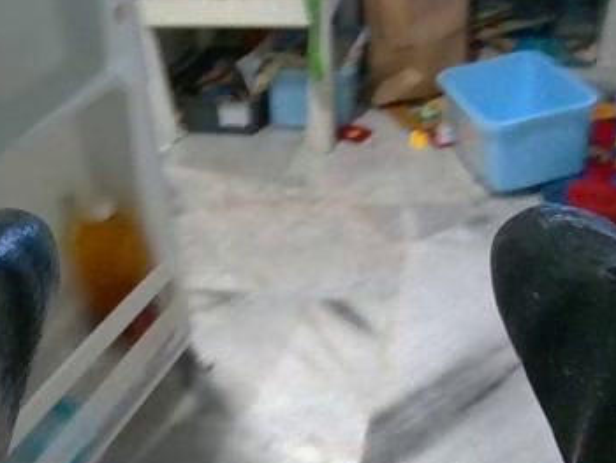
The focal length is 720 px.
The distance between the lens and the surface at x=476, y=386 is 114.7 centimeters.
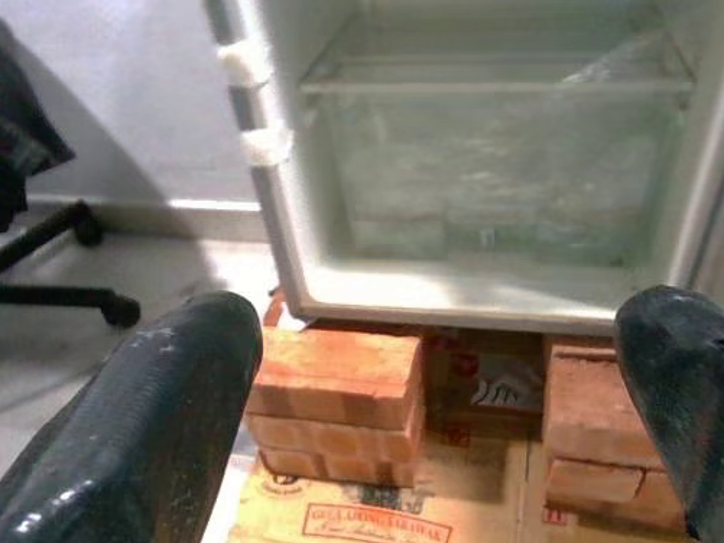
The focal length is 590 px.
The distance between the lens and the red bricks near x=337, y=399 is 66.5 centimeters.
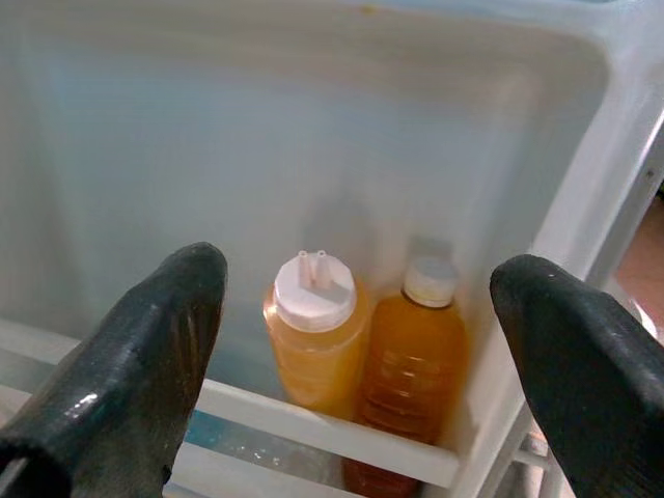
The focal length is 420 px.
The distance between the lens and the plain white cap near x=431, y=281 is 22.0 centimeters.
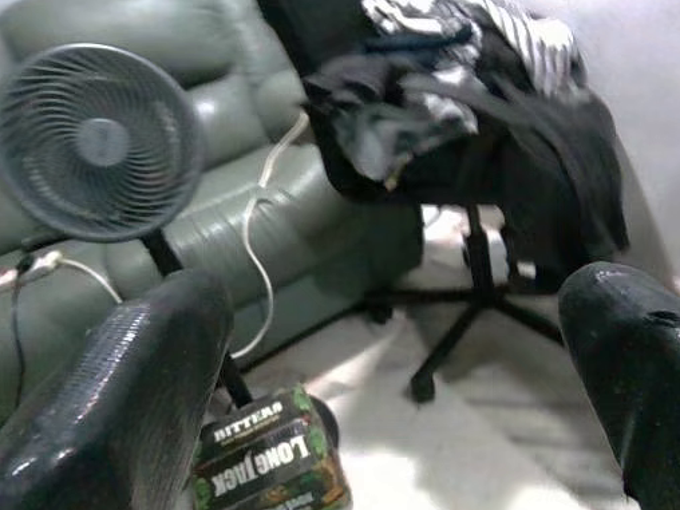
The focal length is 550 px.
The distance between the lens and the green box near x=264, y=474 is 84.2 centimeters.
